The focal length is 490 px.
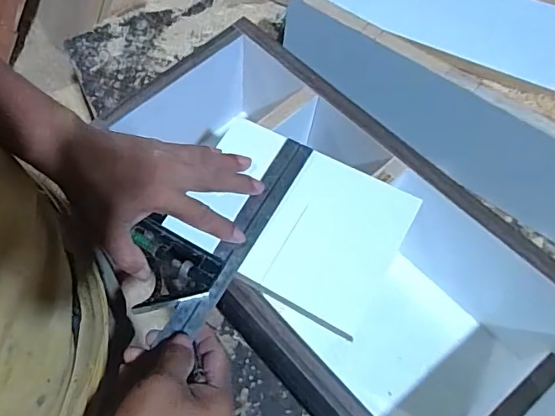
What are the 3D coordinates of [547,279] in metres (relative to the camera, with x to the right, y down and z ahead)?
(0.210, 0.058, 0.436)

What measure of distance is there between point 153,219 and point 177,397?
0.158 meters

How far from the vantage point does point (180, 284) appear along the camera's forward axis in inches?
15.14

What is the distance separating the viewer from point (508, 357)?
53.7cm

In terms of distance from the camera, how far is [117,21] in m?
0.718

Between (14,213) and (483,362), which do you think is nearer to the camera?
(14,213)

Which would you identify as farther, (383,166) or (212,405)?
(383,166)

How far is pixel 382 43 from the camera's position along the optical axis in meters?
0.551

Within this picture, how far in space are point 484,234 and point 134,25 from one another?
559 mm

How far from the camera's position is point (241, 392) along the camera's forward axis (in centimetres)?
50.6

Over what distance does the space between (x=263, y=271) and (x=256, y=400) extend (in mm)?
182

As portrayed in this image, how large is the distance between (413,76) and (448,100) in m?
0.043

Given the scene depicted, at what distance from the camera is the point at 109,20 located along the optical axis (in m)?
0.718

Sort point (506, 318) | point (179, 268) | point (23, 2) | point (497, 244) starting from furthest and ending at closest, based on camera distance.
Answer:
point (23, 2)
point (506, 318)
point (497, 244)
point (179, 268)

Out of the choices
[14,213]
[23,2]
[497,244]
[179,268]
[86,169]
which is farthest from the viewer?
[23,2]

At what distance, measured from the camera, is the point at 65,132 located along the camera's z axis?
1.121 ft

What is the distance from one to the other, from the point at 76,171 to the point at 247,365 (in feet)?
0.941

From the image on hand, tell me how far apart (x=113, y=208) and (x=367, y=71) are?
33.7 centimetres

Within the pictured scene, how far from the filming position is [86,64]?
68.2 cm

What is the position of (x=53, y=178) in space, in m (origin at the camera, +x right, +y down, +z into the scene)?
(-0.172, -0.023, 0.349)

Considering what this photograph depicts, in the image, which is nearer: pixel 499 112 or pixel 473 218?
pixel 473 218

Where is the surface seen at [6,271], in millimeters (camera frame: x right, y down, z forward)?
(-156, 36, 256)

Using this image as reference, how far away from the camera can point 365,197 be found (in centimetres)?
43.6
